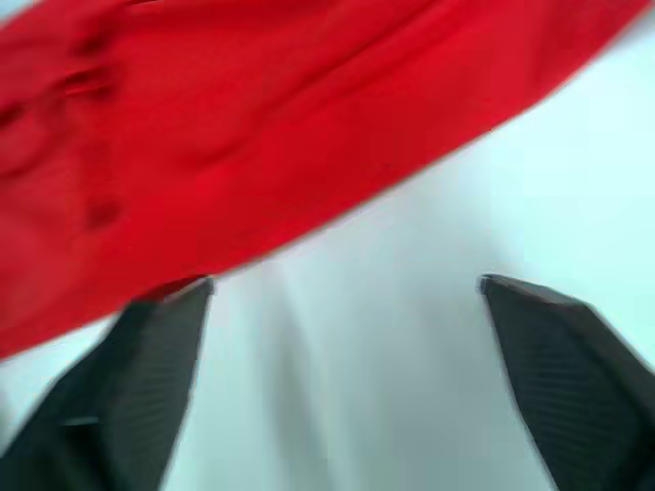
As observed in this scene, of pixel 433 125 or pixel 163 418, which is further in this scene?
pixel 433 125

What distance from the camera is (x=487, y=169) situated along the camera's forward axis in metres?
0.130

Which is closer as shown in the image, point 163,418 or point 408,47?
point 163,418

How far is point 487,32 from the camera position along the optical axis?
13.6 cm

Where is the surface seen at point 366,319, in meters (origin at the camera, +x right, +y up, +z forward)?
(0.013, -0.027, 0.138)

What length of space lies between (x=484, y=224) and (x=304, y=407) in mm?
89

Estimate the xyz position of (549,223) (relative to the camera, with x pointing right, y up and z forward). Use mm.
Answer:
(65, 6, 117)

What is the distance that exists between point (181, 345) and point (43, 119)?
0.215 m

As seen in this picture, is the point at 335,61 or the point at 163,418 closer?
the point at 163,418

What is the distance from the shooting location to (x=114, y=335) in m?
0.066

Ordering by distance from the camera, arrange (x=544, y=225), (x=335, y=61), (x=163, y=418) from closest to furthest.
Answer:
(x=163, y=418) → (x=544, y=225) → (x=335, y=61)

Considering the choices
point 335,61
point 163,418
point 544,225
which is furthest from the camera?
point 335,61

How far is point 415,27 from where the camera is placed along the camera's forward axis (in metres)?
0.149

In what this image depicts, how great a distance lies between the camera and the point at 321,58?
16.9 centimetres

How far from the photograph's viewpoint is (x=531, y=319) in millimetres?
78

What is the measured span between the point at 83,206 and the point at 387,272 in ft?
0.572

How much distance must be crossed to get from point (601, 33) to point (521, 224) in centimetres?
6.4

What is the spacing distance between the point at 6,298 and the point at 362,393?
0.703ft

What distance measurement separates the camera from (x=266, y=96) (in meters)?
0.179

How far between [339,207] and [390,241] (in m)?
0.026

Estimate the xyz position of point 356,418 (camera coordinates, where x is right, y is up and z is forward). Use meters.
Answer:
(0.010, -0.058, 0.132)

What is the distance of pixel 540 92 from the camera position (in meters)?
0.128

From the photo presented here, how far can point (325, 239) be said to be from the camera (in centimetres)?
15.4
